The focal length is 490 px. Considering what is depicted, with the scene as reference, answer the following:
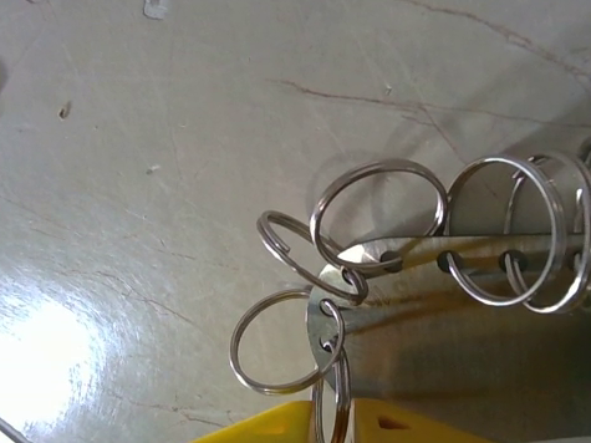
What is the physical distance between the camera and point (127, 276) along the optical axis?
5.02 inches

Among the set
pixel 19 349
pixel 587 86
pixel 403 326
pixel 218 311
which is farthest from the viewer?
pixel 19 349

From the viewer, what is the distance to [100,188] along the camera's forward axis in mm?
123

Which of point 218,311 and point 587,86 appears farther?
point 218,311

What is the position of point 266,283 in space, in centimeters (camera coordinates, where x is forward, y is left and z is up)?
(10.5, 0.6, -1.3)

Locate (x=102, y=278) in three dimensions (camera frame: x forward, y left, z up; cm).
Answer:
(13.3, 5.1, -1.5)

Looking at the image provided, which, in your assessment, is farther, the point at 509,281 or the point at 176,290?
the point at 176,290

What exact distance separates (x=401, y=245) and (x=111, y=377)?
10.2 cm

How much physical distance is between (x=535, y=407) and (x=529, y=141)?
4.6 centimetres

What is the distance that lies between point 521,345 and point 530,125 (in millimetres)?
37

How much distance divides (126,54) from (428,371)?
0.089 meters

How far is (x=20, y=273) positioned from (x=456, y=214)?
0.132 metres

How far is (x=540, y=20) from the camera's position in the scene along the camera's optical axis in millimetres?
67

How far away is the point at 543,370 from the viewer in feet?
0.260

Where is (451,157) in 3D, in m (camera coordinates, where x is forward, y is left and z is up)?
(0.079, -0.025, 0.010)

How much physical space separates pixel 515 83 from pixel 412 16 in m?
0.019

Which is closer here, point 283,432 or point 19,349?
point 283,432

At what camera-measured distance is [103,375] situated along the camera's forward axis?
146 mm

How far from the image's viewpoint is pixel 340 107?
0.086 meters

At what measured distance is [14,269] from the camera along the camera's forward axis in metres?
0.153

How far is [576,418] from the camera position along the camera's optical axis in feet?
0.259

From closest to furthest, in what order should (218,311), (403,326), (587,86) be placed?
(587,86)
(403,326)
(218,311)

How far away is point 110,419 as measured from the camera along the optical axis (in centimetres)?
15.2
